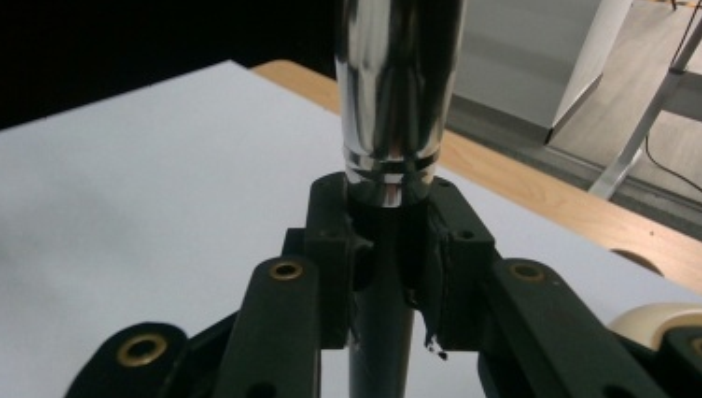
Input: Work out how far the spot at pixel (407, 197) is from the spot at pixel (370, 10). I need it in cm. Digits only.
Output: 3.8
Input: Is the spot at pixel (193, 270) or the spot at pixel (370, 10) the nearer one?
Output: spot at pixel (370, 10)
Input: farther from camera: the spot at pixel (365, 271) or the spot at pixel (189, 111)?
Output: spot at pixel (189, 111)
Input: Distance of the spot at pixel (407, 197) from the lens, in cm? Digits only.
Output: 8.7
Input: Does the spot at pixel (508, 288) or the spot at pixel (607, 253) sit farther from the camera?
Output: spot at pixel (607, 253)
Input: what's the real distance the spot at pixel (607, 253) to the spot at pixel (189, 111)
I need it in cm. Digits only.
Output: 44.5
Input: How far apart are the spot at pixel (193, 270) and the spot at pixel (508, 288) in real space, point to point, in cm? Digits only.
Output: 27.2
